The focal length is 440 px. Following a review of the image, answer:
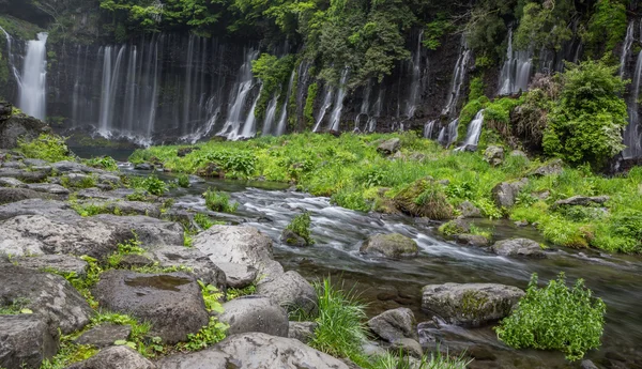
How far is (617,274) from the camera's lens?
8039 millimetres

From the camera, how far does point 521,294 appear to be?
568 cm

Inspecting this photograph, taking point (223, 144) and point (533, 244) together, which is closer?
point (533, 244)

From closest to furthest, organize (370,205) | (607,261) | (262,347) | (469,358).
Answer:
1. (262,347)
2. (469,358)
3. (607,261)
4. (370,205)

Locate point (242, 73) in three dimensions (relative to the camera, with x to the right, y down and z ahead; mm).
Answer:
(-7914, -11198, 43812)

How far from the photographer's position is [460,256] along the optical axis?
28.5 ft

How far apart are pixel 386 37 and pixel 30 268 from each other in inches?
1039

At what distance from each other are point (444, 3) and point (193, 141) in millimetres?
25840

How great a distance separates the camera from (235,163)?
20.8m

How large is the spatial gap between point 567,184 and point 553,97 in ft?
18.7

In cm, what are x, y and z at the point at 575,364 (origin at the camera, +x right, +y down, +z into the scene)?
(259, 183, 443)

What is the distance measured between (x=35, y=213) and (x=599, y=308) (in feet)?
20.5

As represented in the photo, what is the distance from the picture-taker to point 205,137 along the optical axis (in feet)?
136

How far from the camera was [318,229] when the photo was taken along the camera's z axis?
10234 mm

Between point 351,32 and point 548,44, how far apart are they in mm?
12682

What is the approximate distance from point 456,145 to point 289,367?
62.2 feet

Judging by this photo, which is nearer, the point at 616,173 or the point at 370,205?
the point at 370,205

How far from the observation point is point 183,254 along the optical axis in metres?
4.59

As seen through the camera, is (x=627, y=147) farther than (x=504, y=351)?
Yes

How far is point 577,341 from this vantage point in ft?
14.9

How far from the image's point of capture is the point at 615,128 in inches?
602

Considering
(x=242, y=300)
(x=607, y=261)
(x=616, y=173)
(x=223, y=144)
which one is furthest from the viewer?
(x=223, y=144)

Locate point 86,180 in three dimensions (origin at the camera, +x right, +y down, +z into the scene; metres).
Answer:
(-5.03, -0.09, 9.33)
